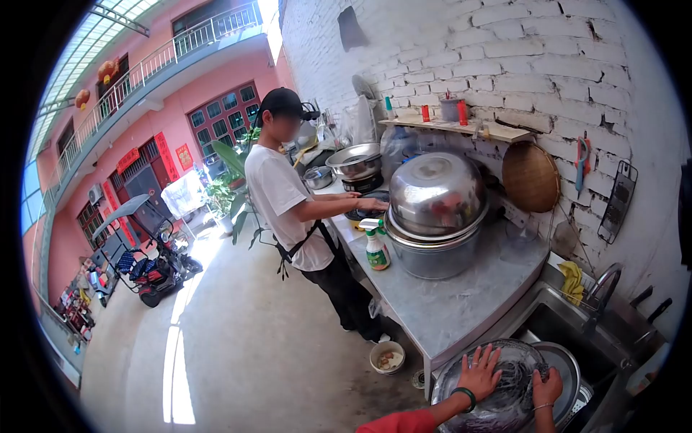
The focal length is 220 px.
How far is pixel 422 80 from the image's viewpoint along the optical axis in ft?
3.114

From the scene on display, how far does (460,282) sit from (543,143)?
0.565m

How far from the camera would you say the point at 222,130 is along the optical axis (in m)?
6.328

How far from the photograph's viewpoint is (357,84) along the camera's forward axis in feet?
4.823

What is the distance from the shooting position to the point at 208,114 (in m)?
5.723

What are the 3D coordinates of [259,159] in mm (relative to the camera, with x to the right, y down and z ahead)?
(-394, -220, 780)

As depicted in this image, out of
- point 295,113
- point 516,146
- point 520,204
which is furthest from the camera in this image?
point 295,113

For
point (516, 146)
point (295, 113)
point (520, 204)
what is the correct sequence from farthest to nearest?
point (295, 113) > point (520, 204) > point (516, 146)

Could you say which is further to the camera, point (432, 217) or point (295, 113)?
point (295, 113)

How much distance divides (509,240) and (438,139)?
0.515 metres

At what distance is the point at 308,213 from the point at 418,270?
483 millimetres

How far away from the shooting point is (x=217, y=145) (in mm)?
1524

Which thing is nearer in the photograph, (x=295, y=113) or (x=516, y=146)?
(x=516, y=146)

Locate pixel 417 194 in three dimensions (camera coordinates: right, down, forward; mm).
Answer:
(156, -58, 584)

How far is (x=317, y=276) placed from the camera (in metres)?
1.086

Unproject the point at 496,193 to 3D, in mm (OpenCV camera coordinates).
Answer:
(563, -93, 788)

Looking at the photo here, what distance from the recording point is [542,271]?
2.218ft

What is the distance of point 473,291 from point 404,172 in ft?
1.442

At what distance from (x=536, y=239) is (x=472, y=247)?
0.955 feet

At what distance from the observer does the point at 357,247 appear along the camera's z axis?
0.913 metres

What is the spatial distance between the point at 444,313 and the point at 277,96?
1.031 metres

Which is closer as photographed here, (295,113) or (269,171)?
(269,171)

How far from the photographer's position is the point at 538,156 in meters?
0.506
